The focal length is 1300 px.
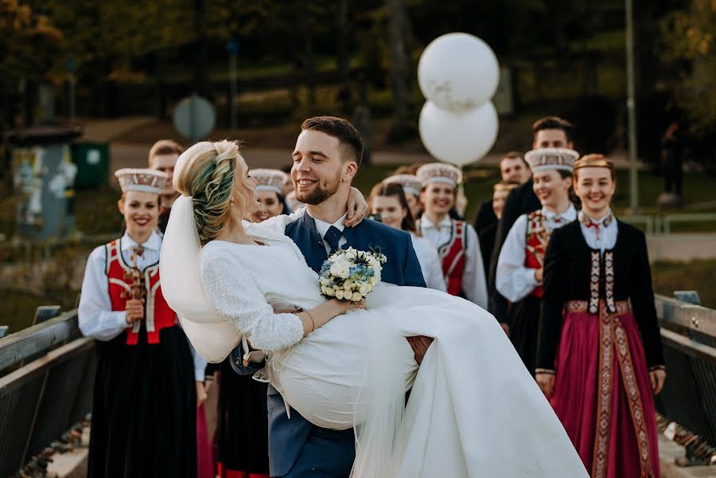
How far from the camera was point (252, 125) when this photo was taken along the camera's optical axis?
46281mm

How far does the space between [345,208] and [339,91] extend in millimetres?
40256

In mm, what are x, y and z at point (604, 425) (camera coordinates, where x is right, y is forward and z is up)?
(1435, 7551, -1082)

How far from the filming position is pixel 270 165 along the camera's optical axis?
1441 inches

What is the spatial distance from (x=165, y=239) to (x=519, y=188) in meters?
5.10

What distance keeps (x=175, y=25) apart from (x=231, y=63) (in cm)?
1525

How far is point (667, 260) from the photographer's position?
21266 mm

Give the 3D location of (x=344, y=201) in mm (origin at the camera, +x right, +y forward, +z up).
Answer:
(-56, 5547, 162)

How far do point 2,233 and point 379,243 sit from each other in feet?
47.9

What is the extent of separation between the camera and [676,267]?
20.5m

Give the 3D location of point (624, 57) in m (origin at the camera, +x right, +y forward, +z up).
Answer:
(9.78, 47.50, 6.63)

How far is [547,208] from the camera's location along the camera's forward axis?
9.02 m

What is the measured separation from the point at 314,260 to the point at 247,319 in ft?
2.05

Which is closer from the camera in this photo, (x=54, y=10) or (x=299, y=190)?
(x=299, y=190)

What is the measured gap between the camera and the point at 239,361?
5.36m

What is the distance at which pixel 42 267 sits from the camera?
58.1 feet

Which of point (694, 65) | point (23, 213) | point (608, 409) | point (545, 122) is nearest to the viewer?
point (608, 409)

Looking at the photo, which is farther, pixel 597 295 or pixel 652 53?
pixel 652 53

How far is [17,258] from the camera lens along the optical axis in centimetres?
1862

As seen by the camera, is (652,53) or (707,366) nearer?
(707,366)

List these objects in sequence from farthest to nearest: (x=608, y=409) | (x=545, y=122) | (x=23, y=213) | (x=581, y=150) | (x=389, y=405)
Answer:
(x=581, y=150), (x=23, y=213), (x=545, y=122), (x=608, y=409), (x=389, y=405)

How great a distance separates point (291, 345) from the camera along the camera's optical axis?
4957mm

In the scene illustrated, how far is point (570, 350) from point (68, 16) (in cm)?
2860
